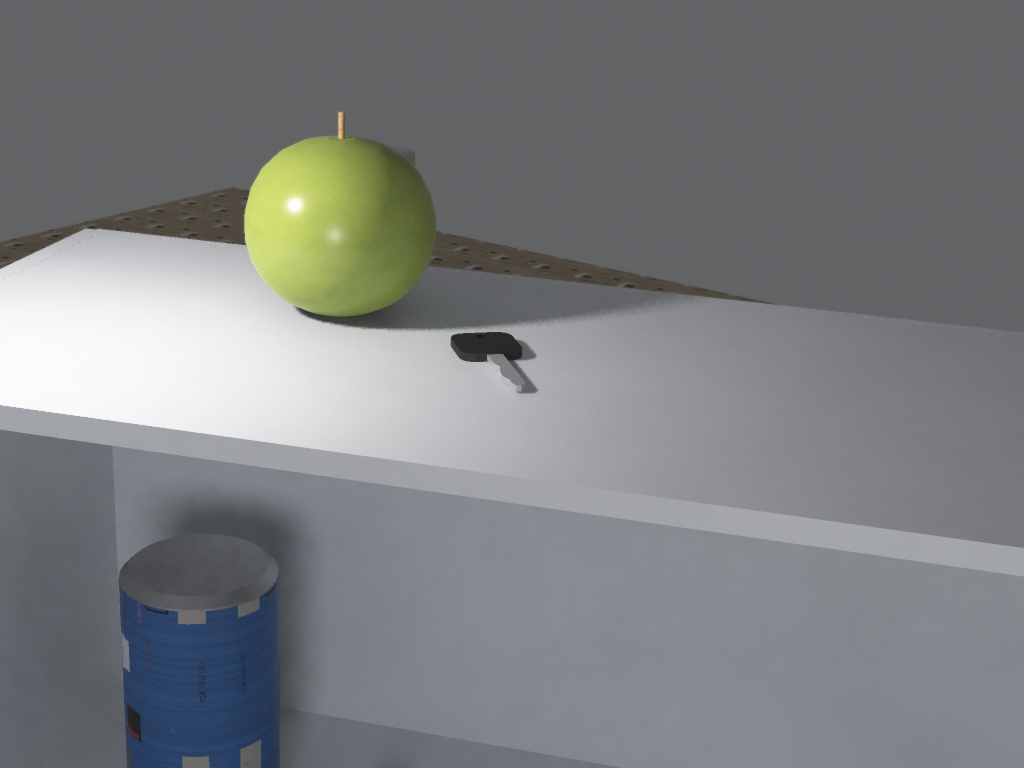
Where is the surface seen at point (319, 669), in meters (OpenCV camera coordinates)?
(-0.095, 0.140, 0.770)

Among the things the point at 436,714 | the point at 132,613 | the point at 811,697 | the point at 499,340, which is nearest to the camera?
the point at 499,340

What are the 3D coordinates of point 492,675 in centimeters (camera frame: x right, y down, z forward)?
(-0.9, 13.9, 74.7)

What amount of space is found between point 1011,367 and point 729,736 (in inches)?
9.14

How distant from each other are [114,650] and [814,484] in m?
0.436

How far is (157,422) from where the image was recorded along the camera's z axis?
50.4cm

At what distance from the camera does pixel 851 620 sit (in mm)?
693

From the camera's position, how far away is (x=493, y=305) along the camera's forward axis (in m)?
0.640

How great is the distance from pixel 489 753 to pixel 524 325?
24.2cm

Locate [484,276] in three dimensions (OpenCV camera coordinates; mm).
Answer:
(-12, -47, 680)

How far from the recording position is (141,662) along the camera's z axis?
645 millimetres

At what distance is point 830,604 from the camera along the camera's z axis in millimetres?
693

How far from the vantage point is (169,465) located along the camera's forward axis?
752mm

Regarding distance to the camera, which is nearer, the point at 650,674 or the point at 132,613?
the point at 132,613

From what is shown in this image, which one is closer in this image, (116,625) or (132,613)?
(132,613)

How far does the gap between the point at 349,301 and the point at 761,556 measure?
0.226 metres

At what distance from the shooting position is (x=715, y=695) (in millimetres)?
722

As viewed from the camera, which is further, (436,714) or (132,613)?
(436,714)

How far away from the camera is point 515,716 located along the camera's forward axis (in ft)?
2.465

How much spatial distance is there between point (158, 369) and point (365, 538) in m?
0.211

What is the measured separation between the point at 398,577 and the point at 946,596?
0.250m

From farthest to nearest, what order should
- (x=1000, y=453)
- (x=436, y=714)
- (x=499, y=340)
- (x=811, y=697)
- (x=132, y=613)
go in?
1. (x=436, y=714)
2. (x=811, y=697)
3. (x=132, y=613)
4. (x=499, y=340)
5. (x=1000, y=453)

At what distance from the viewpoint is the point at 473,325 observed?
61.4 centimetres
